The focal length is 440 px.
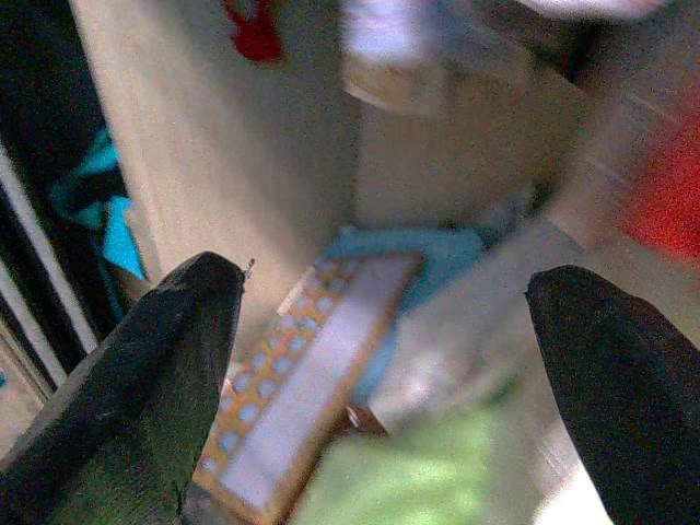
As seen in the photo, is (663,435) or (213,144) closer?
(663,435)

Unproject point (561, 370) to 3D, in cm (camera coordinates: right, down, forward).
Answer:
(4.2, 2.3, 8.9)

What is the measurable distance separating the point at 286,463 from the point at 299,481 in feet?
0.102

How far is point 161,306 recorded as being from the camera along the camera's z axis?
71 mm

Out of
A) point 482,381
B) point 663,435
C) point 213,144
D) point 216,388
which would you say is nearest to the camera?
point 663,435

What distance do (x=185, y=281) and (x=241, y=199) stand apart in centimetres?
49.6

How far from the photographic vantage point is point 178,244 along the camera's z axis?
20.29 inches

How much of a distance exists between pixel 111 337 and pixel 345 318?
554 millimetres

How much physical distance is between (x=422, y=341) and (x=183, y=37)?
39.0cm

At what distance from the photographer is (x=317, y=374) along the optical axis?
1.830ft

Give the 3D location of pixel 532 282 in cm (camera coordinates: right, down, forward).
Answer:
(4.2, 0.6, 10.2)

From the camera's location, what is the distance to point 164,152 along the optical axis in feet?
1.497

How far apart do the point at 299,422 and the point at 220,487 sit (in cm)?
11.1

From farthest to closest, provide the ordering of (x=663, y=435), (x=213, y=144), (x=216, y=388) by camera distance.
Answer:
(x=213, y=144) → (x=216, y=388) → (x=663, y=435)

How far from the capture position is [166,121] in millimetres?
444

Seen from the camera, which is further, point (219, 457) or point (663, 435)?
point (219, 457)

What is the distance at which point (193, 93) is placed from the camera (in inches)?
17.74

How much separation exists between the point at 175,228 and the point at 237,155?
11.1 cm

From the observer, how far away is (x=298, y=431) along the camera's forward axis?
502mm

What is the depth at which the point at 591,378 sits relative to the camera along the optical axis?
0.078 meters

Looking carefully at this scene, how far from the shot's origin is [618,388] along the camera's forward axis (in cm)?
7.0

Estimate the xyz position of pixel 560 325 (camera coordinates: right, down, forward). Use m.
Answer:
(0.042, 0.014, 0.088)

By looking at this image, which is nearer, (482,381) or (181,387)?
(181,387)
